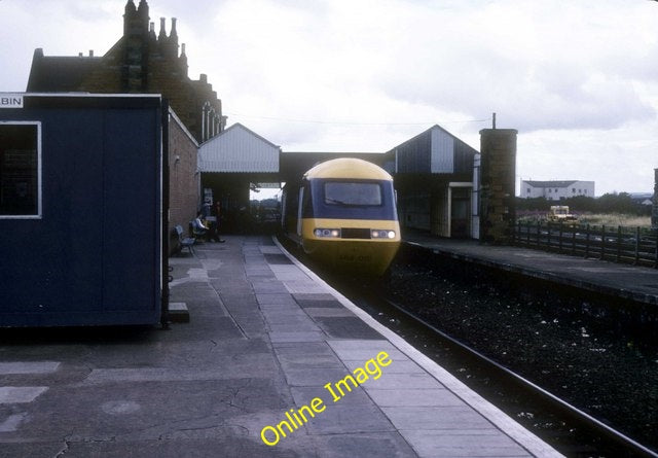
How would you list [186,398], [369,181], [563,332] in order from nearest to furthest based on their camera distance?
[186,398] < [563,332] < [369,181]

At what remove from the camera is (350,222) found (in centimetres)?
1720

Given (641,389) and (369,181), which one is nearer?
(641,389)

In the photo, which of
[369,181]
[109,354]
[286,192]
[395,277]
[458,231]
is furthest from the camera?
[458,231]

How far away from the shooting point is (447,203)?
127 feet

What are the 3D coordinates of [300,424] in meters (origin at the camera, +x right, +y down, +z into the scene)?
(-0.22, 1.49, 5.63)

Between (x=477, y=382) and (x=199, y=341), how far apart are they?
3.43 meters

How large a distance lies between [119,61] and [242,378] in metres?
32.1

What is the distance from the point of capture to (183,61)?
47.3m

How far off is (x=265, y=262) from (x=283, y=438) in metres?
15.2

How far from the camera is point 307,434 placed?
5352mm

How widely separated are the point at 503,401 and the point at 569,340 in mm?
4502

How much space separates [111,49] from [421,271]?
20.7m

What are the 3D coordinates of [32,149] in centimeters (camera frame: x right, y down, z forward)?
(-344, -92, 855)

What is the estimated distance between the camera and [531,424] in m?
7.25

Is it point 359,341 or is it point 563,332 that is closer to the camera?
point 359,341

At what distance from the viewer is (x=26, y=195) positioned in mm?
8562

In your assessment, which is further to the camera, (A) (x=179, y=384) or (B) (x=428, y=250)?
(B) (x=428, y=250)

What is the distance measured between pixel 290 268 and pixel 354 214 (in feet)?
8.63

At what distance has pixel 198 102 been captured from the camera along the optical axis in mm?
39719

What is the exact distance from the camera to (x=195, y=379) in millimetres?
7031

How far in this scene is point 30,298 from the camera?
8.52m

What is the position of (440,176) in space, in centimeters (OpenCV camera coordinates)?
(594, -279, 3925)
